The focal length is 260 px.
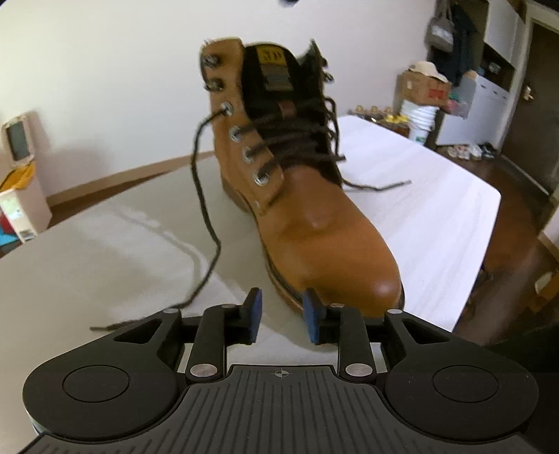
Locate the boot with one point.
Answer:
(316,223)

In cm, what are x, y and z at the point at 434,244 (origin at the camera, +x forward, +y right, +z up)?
(25.9, 17.4, -2.0)

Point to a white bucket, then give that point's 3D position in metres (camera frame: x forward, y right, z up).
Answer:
[420, 119], at (1.810, 1.149, 0.883)

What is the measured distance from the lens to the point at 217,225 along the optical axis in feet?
0.853

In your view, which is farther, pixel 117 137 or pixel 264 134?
pixel 117 137

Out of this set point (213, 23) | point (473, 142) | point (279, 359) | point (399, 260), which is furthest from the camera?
point (473, 142)

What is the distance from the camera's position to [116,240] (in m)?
0.235

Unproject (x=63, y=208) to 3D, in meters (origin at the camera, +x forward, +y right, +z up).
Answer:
(1.216, -1.327, 0.116)

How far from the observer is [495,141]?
8.164ft

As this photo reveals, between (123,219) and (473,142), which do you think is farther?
(473,142)

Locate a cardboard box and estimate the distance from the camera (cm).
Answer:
[425,87], 159.2 cm

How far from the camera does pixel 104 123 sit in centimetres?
114.3

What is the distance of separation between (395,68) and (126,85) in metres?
1.933

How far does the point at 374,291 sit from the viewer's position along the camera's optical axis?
15.9 centimetres

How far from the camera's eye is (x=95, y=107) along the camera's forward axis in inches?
41.58

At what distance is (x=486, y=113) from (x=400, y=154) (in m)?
2.904

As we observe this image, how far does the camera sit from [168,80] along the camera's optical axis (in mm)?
1180

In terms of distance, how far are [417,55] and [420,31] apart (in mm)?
237

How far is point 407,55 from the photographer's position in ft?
5.437

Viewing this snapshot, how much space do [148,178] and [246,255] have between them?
1493 millimetres
